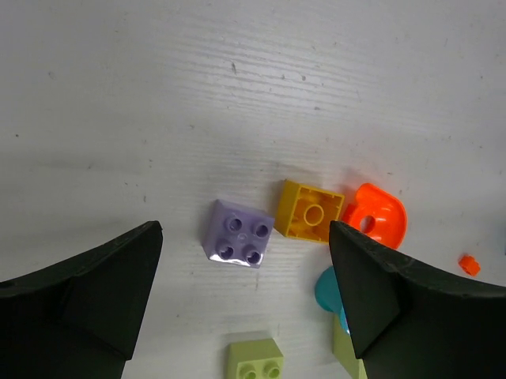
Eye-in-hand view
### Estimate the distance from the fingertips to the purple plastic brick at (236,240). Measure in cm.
2.3 cm

